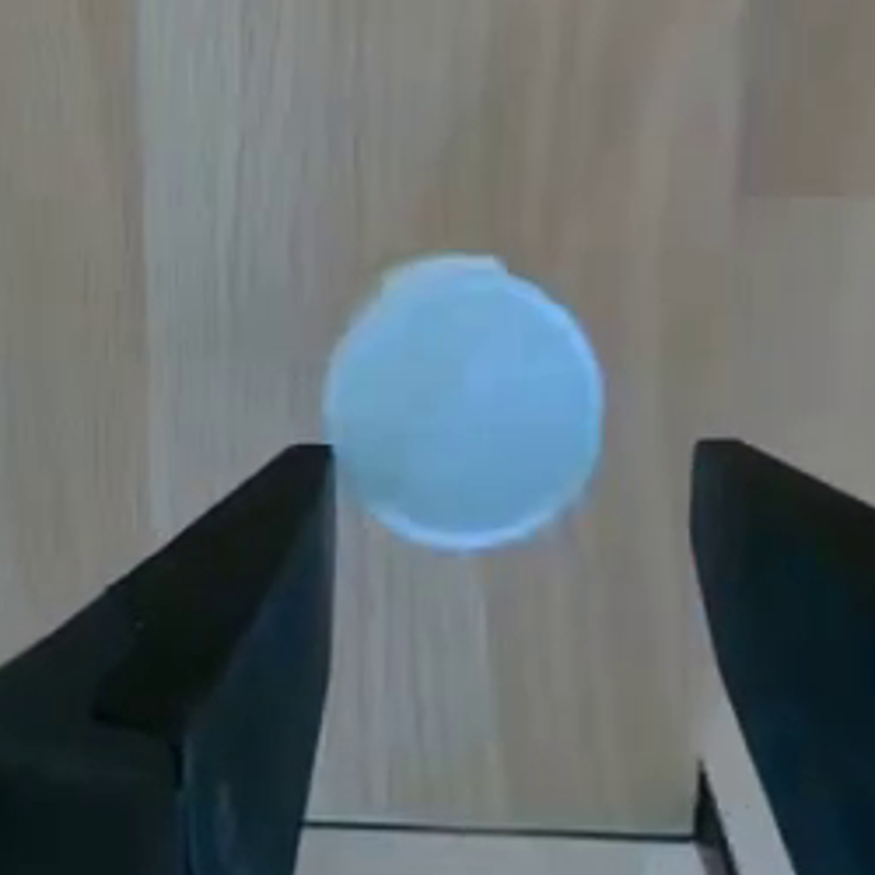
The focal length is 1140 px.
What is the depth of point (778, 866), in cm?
22.6
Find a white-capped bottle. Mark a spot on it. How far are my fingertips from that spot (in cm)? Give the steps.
Where the fingertips would meet: pixel (511, 504), depth: about 10.9 cm
White-capped bottle: pixel (467, 404), depth: about 10.4 cm
Forward = object depth - fingertip depth = 10.4 - 10.9 = -0.5 cm
Right of the fingertips: about -0.5 cm
Down from the fingertips: about -1.0 cm
Distance = sqrt(forward^2 + right^2 + down^2) = sqrt((-0.5)^2 + (-0.5)^2 + (-1.0)^2) = 1.2 cm
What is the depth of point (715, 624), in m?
0.10
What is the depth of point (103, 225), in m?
0.17
